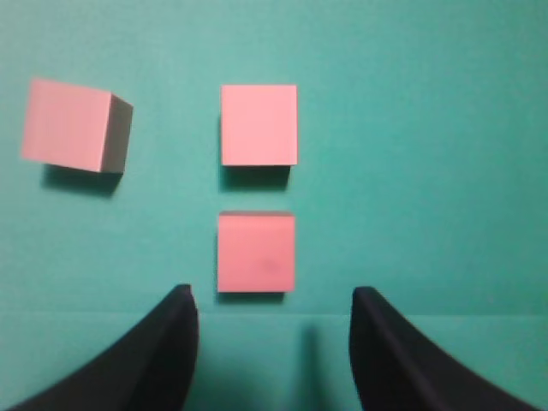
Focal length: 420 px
[INFO] width (the pinkish-red cube near [255, 256]): 30 mm
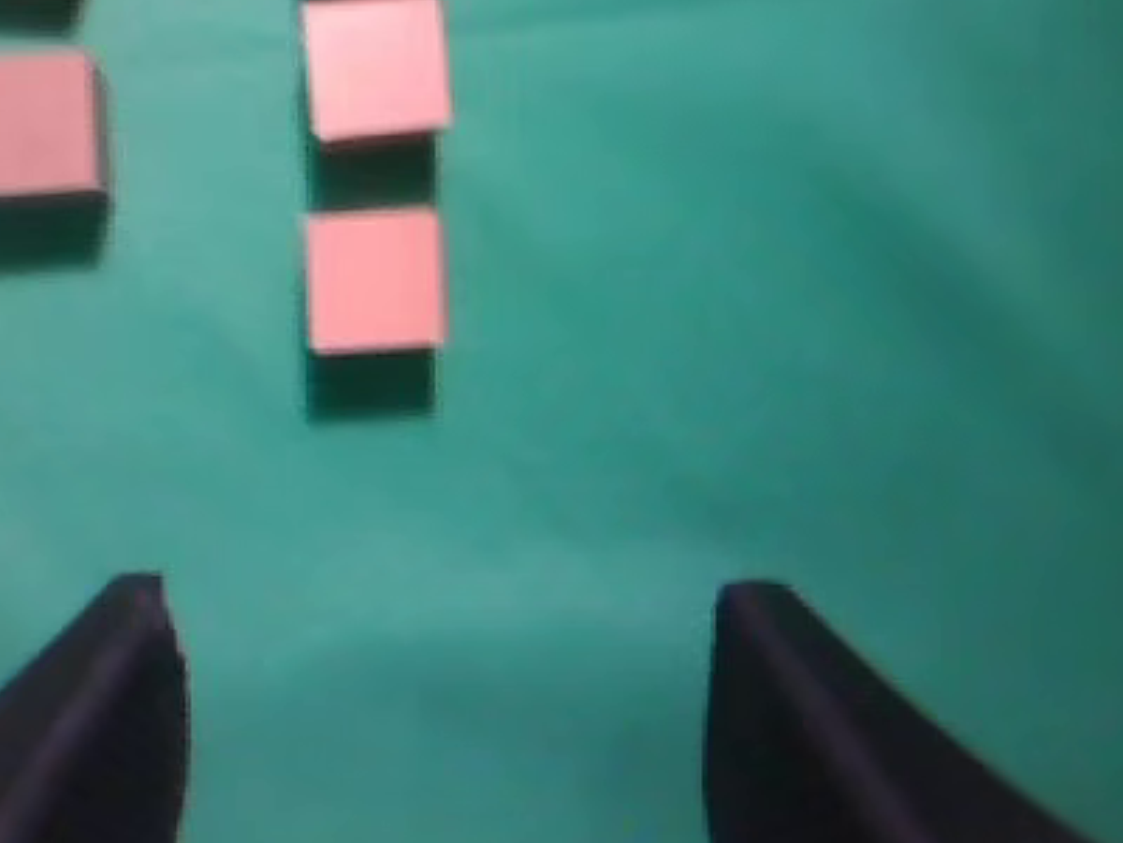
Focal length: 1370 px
[INFO] width (the pink cube near [371, 259]): 29 mm
